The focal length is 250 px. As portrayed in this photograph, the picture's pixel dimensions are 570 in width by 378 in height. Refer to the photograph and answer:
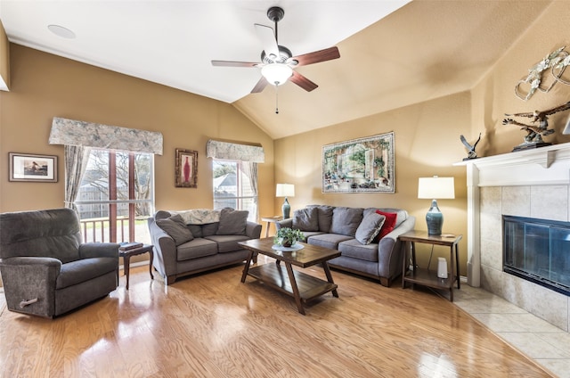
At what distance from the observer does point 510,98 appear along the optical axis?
2631 mm

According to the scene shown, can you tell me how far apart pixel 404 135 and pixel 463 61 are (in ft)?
3.90

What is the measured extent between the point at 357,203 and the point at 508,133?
229 cm

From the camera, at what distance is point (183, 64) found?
3650 mm

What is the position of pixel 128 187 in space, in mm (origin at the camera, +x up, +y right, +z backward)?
(22, -2614, -4105)

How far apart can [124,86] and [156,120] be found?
67 cm

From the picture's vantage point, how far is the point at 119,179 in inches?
159

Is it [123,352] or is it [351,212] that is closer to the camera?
[123,352]

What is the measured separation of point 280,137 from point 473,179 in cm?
393

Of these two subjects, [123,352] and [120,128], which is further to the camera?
[120,128]

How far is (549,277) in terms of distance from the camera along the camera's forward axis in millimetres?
2258

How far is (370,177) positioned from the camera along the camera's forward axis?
168 inches

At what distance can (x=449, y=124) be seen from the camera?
3387 mm

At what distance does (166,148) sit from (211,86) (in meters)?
1.38

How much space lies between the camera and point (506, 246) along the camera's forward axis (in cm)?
270

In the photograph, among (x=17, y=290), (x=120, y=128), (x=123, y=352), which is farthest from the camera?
(x=120, y=128)

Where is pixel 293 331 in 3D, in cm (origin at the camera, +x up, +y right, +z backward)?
(-125, 7, -216)

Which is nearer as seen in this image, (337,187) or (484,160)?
(484,160)

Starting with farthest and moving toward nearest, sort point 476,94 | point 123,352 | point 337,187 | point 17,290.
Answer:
1. point 337,187
2. point 476,94
3. point 17,290
4. point 123,352

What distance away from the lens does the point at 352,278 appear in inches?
134

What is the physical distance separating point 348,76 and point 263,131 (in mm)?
2670

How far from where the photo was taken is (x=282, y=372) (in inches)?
66.2

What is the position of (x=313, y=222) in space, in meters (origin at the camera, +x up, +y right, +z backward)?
(-0.60, 0.50, -4.42)
